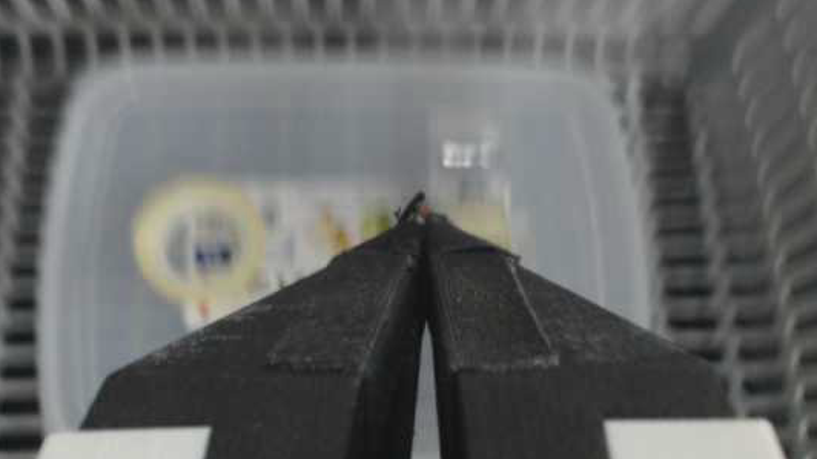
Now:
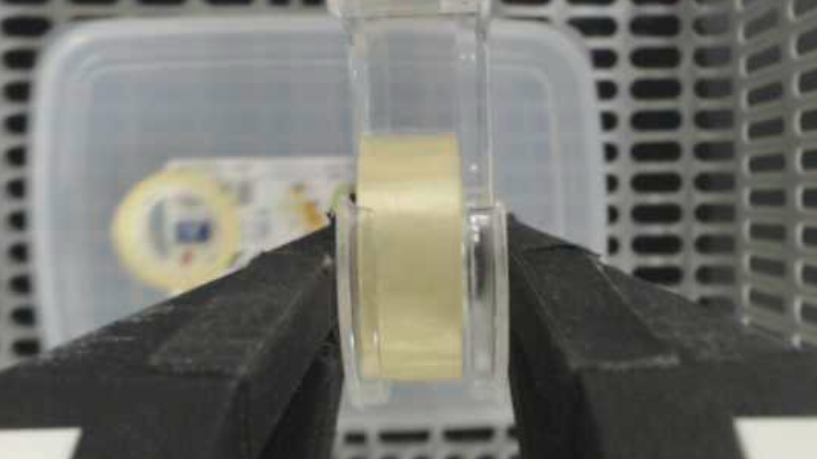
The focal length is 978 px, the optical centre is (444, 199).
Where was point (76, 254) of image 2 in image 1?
[89, 277]
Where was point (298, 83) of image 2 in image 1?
[328, 114]
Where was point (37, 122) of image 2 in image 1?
[62, 151]
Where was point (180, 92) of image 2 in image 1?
[209, 121]
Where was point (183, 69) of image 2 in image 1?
[214, 100]
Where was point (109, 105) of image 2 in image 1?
[137, 132]
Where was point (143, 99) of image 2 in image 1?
[172, 127]
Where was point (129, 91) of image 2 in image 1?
[158, 120]
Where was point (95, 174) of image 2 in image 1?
[117, 197]
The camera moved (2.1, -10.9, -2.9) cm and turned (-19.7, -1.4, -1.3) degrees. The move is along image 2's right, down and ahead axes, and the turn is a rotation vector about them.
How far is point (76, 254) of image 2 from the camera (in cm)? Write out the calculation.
In image 1: (89, 277)
Lens distortion: small
Corrected for the turn = (89, 277) rotated by (19.7, 1.4, 1.3) degrees = (107, -73)
Parallax in y = -73 - 254 = -327 px
Pixels from centre = -73 - 199 = -272 px
Depth = (focal length * move down - pixels from centre * move ahead) / parallax = (978 * (-10.9) - (-272) * (-2.9)) / (-327) = (-10660.2 - 788.8) / (-327) = -11449 / (-327) = 35.0 cm
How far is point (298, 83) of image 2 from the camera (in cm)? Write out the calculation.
In image 1: (328, 114)
Lens distortion: small
Corrected for the turn = (328, 114) rotated by (19.7, 1.4, 1.3) degrees = (349, -252)
Parallax in y = -252 - 83 = -335 px
Pixels from centre = -252 - 199 = -451 px
Depth = (focal length * move down - pixels from centre * move ahead) / parallax = (978 * (-10.9) - (-451) * (-2.9)) / (-335) = (-10660.2 - 1307.9) / (-335) = -11968.1 / (-335) = 35.7 cm
